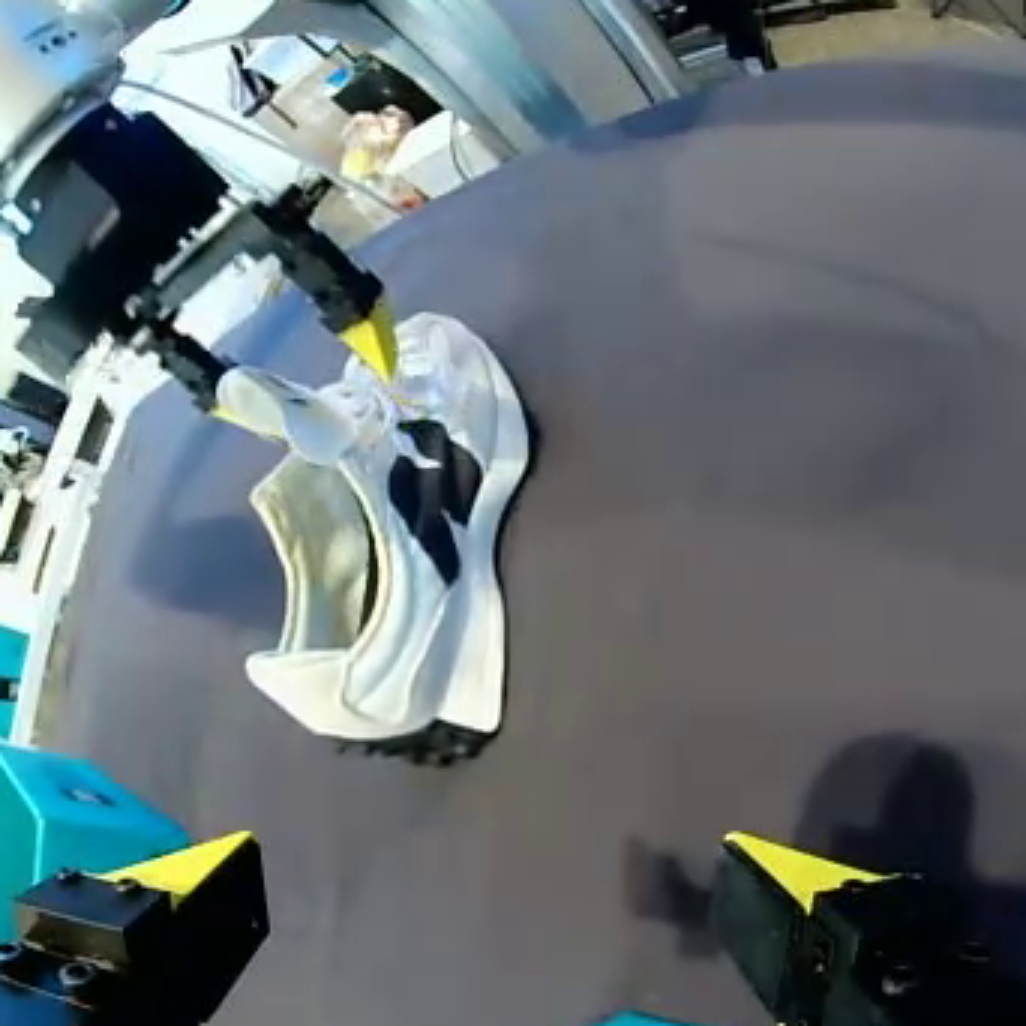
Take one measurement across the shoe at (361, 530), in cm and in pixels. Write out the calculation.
Real span ≈ 12.8 cm
Opposite edges: (262, 520), (495, 545)
Span in pixels = √((495 - 262)² + (545 - 520)²) = 234 px
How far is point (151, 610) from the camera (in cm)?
66.1
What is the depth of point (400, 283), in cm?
53.9
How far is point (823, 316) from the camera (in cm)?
27.7
